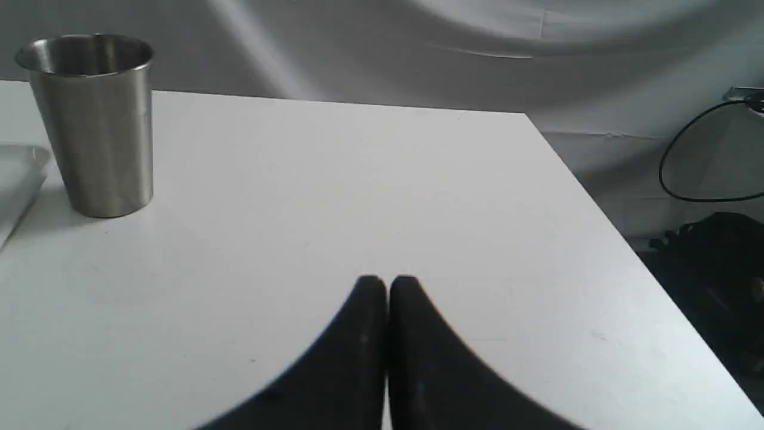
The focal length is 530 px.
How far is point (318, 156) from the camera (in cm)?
55.6
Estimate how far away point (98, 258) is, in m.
0.38
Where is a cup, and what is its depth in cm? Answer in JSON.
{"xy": [92, 122], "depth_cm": 37.4}
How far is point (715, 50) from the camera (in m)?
1.07
